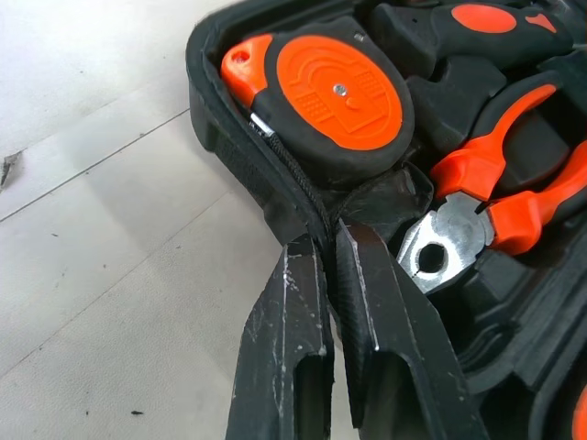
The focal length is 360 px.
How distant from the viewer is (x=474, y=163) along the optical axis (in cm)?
13.1

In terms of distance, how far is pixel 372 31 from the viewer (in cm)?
15.7

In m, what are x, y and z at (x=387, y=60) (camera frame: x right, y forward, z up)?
(0.035, 0.136, 0.061)

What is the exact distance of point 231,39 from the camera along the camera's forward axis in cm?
12.1

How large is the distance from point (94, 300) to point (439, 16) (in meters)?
0.177

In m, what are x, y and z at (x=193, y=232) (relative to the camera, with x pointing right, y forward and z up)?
(-0.036, 0.131, -0.004)

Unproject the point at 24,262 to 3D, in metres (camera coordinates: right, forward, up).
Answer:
(-0.085, 0.112, -0.013)

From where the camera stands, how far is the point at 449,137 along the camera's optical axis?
0.456 feet

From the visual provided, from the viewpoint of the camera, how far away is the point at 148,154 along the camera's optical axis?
13.8cm

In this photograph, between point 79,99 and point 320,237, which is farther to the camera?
point 79,99

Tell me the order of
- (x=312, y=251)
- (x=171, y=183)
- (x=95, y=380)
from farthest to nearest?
(x=171, y=183) > (x=95, y=380) > (x=312, y=251)

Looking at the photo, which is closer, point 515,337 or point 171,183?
point 515,337

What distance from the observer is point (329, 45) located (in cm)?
12.6

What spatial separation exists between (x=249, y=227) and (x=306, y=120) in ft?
0.157

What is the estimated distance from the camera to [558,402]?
97 millimetres

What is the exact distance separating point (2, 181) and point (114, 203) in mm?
35

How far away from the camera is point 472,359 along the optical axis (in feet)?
0.334

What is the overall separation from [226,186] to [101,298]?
0.058 metres

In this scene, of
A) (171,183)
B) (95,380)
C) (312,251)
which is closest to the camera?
(312,251)

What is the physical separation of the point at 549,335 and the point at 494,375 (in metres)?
0.023

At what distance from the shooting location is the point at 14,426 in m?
0.095

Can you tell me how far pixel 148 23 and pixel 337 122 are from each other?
0.363 ft

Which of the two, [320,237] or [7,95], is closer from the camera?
[320,237]
